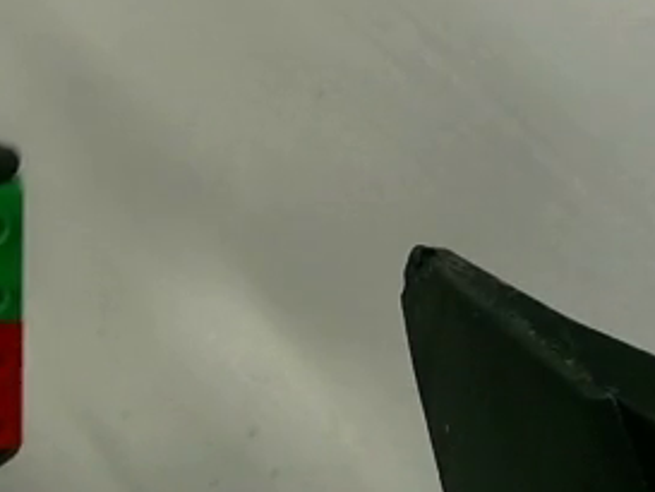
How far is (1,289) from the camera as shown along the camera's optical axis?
0.203 meters

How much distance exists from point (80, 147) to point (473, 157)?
0.572ft

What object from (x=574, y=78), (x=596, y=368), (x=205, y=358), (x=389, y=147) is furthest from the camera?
(x=205, y=358)

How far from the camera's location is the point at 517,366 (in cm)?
10.7

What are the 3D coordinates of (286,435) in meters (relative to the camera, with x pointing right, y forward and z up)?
(-0.017, 0.373, -0.071)

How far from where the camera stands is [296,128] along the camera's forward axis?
37.3cm

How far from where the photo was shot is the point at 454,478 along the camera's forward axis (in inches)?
5.23

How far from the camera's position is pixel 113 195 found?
15.96 inches

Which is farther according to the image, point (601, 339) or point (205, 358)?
point (205, 358)

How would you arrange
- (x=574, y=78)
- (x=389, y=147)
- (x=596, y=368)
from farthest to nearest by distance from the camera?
(x=389, y=147) → (x=574, y=78) → (x=596, y=368)

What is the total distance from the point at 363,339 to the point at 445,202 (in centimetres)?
5.9

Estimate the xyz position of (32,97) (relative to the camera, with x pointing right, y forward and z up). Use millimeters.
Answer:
(-137, 424, 69)

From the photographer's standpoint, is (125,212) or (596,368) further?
(125,212)

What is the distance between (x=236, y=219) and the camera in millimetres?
382

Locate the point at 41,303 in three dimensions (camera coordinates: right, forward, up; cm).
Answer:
(-12.8, 41.9, -2.7)

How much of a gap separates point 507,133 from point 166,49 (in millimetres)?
147

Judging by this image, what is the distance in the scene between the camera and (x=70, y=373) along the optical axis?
0.412m

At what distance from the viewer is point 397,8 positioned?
1.175ft

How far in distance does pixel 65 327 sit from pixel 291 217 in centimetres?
11.9

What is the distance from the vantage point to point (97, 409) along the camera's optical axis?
16.00 inches

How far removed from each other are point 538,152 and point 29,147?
226mm

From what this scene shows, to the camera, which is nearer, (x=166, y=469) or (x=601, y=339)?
(x=601, y=339)

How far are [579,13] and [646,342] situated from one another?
11.0 centimetres
